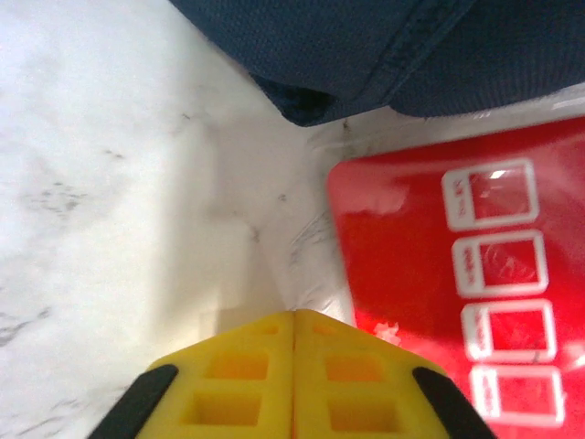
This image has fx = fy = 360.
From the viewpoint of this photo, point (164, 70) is eight centimetres away.
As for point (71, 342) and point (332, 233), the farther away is point (332, 233).
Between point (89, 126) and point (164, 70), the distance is two centimetres.
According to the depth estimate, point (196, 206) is eight centimetres from the camera.
